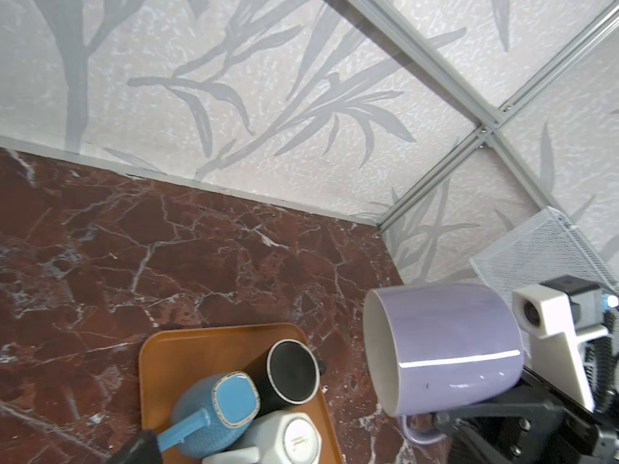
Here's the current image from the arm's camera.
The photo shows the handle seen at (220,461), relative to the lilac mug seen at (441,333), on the left.
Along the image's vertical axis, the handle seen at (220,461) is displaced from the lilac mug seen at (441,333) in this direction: down.
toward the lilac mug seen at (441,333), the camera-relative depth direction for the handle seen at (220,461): closer
